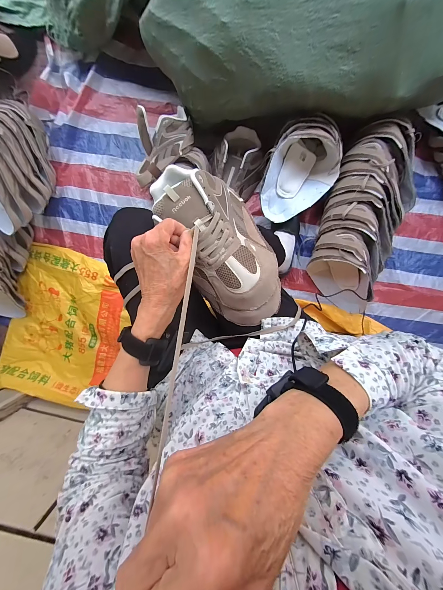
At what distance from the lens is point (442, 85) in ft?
1.68

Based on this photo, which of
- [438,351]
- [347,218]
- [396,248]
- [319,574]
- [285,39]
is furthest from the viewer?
[396,248]

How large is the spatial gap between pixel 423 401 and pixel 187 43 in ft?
2.47

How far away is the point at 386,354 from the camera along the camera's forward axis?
0.23 meters

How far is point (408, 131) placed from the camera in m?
0.59

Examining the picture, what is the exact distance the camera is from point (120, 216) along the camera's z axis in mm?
389

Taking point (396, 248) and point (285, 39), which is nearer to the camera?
point (285, 39)

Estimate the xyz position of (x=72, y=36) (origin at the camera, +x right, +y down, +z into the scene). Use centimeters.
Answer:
(-43.8, -75.9, 65.9)

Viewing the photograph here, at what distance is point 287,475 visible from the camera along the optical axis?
0.14m

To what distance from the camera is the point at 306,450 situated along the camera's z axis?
0.500ft

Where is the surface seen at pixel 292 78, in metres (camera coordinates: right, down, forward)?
(0.158, -0.485, 0.502)

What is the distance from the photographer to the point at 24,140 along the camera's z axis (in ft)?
2.16

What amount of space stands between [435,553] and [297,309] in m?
0.29

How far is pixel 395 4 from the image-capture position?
0.41 meters

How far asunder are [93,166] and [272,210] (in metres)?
0.64

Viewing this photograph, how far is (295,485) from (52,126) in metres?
1.11

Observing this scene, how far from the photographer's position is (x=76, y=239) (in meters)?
0.83

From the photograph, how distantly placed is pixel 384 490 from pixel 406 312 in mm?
790

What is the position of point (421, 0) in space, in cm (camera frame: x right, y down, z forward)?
(36.2, -53.4, 40.7)

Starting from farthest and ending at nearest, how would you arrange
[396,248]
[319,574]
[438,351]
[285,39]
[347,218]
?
[396,248], [347,218], [285,39], [438,351], [319,574]

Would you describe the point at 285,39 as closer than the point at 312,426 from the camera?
No

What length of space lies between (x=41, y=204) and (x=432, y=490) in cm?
97.8

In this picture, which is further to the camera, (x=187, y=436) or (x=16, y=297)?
(x=16, y=297)
